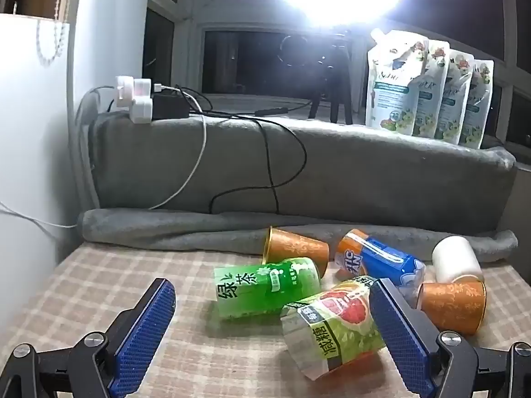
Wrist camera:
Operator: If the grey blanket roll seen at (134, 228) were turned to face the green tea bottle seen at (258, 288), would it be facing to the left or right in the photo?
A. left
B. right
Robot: B
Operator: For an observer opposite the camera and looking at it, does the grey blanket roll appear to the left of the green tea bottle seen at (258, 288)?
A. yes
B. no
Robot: B
